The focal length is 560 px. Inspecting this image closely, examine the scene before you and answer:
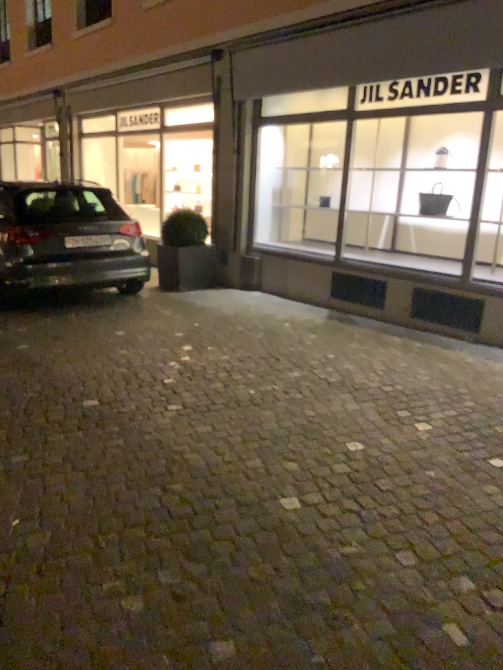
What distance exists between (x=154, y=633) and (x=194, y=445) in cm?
134

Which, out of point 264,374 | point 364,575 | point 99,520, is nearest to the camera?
point 364,575

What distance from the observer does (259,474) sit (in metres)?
2.81

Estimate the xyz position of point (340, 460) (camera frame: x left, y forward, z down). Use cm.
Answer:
(-47, 294, 70)

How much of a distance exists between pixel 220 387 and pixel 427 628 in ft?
7.67

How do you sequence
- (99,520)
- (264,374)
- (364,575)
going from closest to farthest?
(364,575), (99,520), (264,374)

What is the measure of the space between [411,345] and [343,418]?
5.65ft

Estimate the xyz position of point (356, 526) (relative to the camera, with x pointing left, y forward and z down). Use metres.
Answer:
(-0.45, 2.39, 0.84)

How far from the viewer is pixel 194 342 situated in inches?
196

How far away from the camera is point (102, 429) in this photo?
3.28 m

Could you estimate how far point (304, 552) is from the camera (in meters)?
2.22

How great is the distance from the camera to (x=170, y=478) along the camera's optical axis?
2752 millimetres

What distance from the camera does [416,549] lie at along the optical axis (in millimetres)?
2236

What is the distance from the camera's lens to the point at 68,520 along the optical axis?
2.41 metres

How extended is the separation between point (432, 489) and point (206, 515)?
1.08 m

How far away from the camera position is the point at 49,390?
3.87 meters

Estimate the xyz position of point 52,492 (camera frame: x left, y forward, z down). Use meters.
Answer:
(0.93, 2.63, 0.77)

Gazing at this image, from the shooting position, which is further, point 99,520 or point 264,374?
point 264,374

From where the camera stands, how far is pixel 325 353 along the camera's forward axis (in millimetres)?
4668

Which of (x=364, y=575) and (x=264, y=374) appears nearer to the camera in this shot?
(x=364, y=575)

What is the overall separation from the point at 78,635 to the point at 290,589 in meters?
0.73

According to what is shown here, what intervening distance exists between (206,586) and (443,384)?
8.45ft
